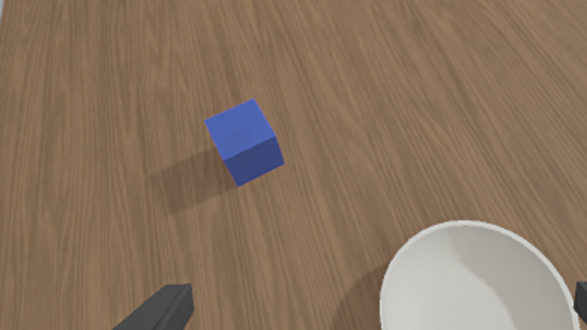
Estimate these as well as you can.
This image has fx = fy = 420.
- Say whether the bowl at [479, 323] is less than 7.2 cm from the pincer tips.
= No
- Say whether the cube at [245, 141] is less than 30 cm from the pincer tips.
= Yes
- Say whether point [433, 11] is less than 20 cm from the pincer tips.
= No
